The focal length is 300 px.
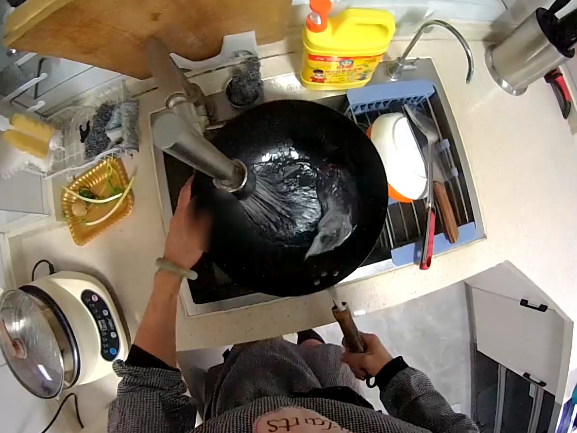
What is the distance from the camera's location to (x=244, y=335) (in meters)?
0.567

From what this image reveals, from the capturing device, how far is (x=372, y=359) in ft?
1.549

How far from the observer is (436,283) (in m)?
0.582

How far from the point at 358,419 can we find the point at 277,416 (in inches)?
4.21

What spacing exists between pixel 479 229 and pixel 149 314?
0.666m

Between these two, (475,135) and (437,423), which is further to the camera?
(475,135)

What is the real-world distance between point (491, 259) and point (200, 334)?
2.183 feet

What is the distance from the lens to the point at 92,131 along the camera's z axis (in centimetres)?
51.0

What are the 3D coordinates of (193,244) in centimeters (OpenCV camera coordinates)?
(-14.2, 4.2, 43.1)

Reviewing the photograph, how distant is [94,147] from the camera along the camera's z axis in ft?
1.665

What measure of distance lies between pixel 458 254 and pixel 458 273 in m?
0.046

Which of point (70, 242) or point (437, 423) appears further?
point (70, 242)

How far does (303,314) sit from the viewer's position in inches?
22.27

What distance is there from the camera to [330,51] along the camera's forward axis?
0.430m

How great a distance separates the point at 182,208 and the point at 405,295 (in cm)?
46.5

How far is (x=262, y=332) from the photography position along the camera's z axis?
566 millimetres

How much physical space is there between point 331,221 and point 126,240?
1.376 feet

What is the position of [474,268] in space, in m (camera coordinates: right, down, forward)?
(0.419, 0.122, 0.578)

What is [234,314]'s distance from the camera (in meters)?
0.565

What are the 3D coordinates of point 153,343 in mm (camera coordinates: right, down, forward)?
(-191, 180, 365)
